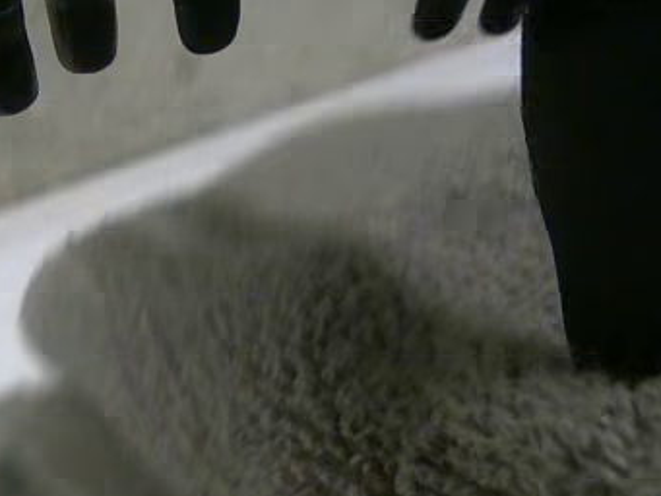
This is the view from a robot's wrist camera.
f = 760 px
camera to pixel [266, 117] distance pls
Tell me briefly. Around 0.768 m.
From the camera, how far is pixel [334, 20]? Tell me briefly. About 0.798 m.
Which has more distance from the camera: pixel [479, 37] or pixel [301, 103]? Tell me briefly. Pixel [479, 37], I'd say.
